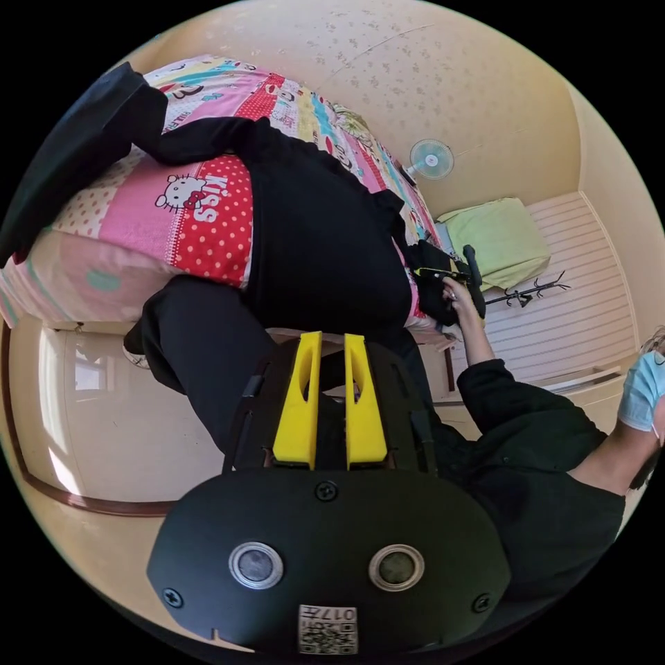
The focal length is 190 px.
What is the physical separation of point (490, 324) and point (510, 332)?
29.5 cm

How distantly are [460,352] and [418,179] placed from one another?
2.157 meters

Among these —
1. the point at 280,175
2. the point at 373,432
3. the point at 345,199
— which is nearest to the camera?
the point at 373,432

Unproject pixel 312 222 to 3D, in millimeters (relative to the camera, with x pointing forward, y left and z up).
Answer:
(352, 50, 235)

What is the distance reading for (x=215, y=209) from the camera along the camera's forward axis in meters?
0.221

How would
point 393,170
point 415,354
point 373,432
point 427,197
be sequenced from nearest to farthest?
point 373,432 → point 415,354 → point 393,170 → point 427,197

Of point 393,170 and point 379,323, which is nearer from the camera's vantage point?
point 379,323

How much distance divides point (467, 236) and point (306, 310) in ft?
8.231

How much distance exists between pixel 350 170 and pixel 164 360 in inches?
34.33

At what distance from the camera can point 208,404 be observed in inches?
8.41

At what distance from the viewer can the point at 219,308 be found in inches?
9.68

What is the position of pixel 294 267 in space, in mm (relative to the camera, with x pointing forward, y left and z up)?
(326, 76, 127)

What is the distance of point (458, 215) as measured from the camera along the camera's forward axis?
1.896 meters

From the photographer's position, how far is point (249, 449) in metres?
0.060

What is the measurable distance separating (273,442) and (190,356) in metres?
0.225

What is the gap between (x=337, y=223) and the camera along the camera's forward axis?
1.336ft

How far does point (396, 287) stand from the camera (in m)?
0.542

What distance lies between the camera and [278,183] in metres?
0.310

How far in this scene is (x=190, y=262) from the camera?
211 mm

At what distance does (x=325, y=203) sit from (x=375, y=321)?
0.336 metres

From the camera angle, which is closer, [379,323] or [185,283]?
[185,283]

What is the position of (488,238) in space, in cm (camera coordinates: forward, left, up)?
(171.4, -180.3, 119.4)

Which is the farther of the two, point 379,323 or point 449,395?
point 449,395
